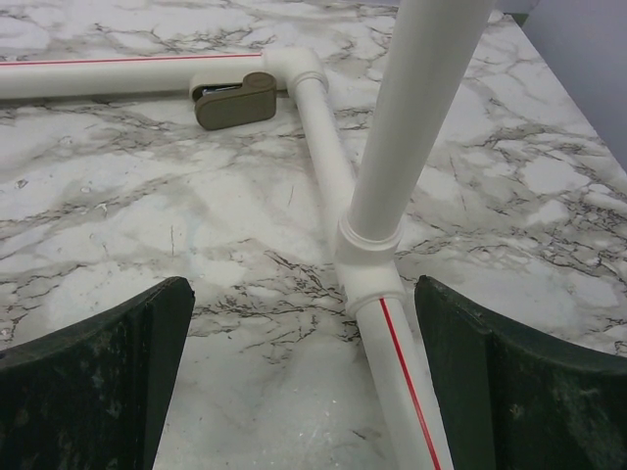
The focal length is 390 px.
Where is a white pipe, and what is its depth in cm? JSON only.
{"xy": [436, 34], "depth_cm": 10.6}
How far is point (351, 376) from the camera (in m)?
0.20
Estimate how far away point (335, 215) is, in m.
0.23
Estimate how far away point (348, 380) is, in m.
0.20
